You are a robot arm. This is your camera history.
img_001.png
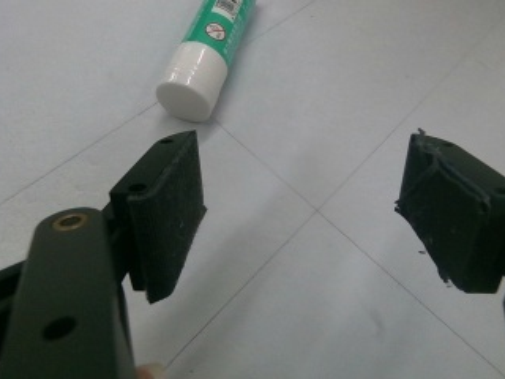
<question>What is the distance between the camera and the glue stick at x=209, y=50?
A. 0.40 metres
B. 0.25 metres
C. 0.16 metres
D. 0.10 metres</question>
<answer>C</answer>
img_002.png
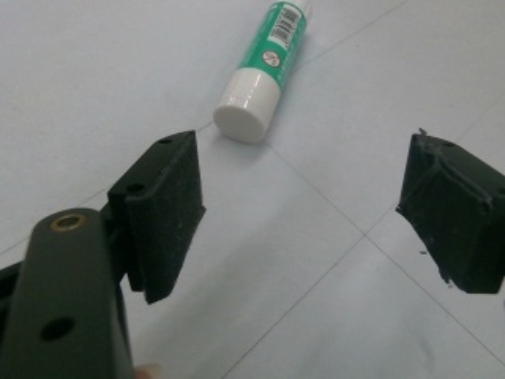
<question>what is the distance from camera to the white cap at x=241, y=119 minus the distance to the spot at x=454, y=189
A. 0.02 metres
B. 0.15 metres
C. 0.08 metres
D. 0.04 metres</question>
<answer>C</answer>
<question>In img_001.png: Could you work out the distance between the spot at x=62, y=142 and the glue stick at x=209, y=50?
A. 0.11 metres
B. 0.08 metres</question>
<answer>B</answer>
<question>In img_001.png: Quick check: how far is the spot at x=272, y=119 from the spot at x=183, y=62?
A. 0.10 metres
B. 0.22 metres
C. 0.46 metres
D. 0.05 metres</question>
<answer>D</answer>
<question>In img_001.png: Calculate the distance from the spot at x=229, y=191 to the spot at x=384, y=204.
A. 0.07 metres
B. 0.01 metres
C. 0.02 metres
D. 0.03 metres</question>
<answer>A</answer>
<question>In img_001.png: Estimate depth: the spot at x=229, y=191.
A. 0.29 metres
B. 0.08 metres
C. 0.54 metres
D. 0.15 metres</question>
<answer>D</answer>
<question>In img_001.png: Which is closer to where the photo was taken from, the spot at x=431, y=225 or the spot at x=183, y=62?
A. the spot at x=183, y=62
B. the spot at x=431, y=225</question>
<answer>B</answer>
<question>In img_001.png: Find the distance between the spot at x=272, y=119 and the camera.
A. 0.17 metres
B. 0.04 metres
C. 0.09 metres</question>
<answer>A</answer>
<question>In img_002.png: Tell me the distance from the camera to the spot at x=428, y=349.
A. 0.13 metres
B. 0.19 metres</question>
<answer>A</answer>
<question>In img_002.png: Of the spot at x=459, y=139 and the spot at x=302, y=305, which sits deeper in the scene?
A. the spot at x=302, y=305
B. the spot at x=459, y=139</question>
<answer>B</answer>
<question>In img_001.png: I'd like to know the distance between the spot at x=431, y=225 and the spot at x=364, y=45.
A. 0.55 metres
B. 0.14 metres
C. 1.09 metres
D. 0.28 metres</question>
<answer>B</answer>
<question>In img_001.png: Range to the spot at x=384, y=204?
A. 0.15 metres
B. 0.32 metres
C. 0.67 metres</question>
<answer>A</answer>
